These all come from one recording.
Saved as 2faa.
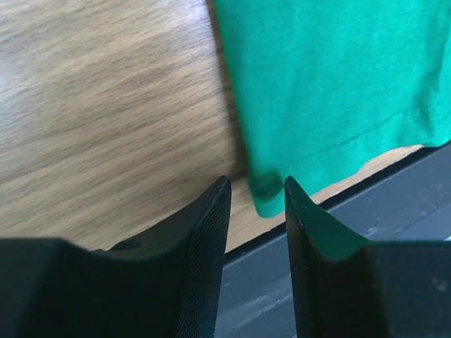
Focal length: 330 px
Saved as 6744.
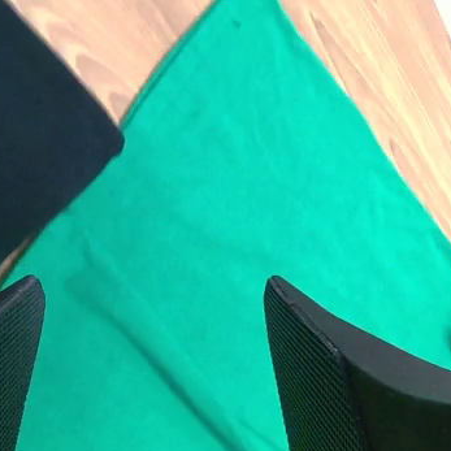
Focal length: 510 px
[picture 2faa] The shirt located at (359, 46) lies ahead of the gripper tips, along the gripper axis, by 4.0 cm.
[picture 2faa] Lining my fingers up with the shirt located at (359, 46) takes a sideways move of 4.5 cm right.
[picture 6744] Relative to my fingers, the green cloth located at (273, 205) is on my right.
